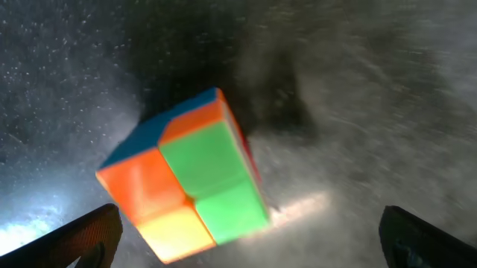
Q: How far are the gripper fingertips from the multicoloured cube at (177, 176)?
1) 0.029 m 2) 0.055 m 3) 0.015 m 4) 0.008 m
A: 1)
